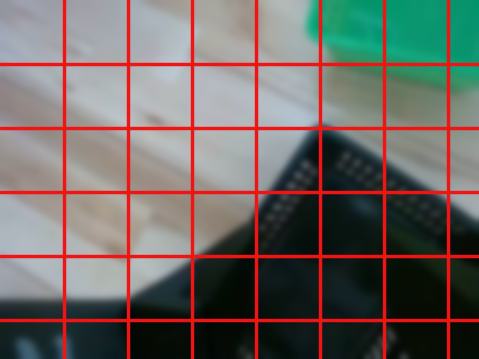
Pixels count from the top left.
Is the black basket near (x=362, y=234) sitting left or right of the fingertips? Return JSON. {"value": "right"}
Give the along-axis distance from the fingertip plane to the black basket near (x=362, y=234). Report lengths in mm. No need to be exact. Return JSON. {"value_mm": 89}
